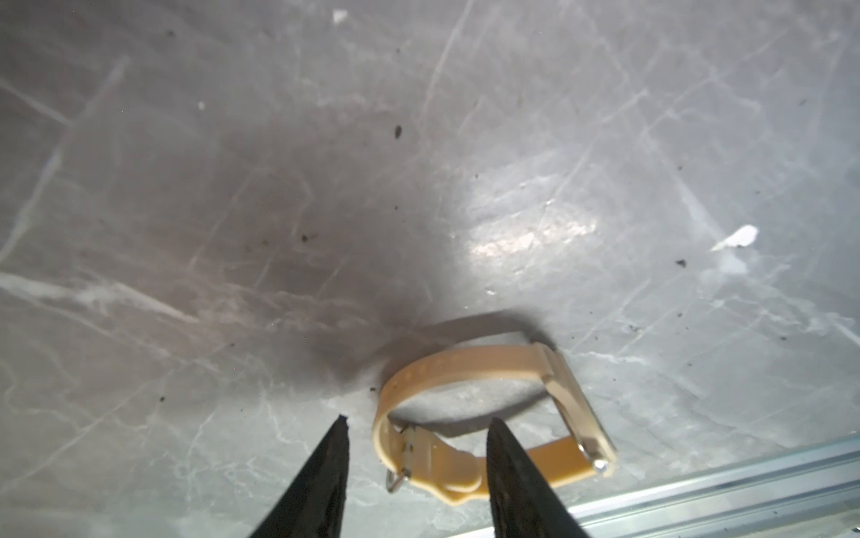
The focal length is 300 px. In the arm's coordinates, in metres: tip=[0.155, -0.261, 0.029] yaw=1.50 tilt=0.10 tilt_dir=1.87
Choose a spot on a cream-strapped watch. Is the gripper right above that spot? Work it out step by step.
Cream-strapped watch: pixel (419, 458)
Spot straight below the gripper: (416, 390)
Gap right in the image ≈ 0.000 m
Gap up in the image ≈ -0.022 m
Image right, in the arm's axes = (cos(yaw), sin(yaw)) = (cos(1.50), sin(1.50)) = (0.071, 0.997)
Image up, in the arm's axes = (-sin(yaw), cos(yaw)) = (-0.997, 0.071)
Move = gap right × image right + gap up × image up = 0.000 × (0.071, 0.997) + (-0.022) × (-0.997, 0.071) = (0.022, -0.002) m
Goal = tip + move = (0.155, -0.261) + (0.022, -0.002) = (0.177, -0.263) m
Length of the move = √(0.022² + (-0.002)²) = 0.022 m
Lined up (within 0.02 m)? 0.022 ≥ 0.02, so no
